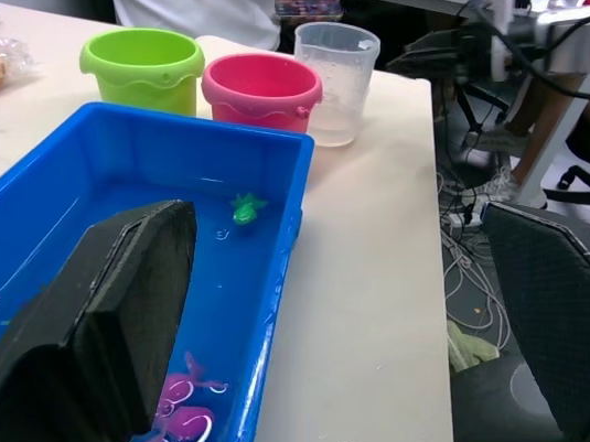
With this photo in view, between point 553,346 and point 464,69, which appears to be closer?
point 553,346

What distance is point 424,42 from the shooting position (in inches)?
17.21

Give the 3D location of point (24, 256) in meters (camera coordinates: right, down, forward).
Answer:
(-0.171, 0.023, 0.274)

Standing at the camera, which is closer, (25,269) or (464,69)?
(25,269)

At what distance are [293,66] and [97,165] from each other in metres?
0.210

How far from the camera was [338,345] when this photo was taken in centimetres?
27.2

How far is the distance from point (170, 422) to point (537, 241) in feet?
0.635

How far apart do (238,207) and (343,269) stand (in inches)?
3.85

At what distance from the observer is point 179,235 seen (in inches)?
3.38

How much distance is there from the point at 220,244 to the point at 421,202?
20.4 centimetres

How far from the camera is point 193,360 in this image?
9.20 inches

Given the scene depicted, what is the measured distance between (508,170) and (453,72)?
108.1 cm

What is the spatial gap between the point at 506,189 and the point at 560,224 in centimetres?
142.1

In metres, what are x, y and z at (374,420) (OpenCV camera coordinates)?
(0.044, 0.112, 0.234)

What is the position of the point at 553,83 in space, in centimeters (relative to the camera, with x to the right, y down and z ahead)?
(23.6, -12.6, 38.7)

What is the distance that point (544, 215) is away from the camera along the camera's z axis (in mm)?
79

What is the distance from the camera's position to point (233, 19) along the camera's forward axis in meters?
0.898

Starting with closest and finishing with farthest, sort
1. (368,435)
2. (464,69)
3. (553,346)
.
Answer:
(553,346)
(368,435)
(464,69)

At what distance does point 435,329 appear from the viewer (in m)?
0.293

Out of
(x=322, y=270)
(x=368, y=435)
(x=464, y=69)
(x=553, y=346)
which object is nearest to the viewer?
(x=553, y=346)

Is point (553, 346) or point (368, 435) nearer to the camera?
point (553, 346)

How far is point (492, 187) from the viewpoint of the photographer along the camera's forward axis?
1.363 meters

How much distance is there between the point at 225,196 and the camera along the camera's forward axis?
1.182ft
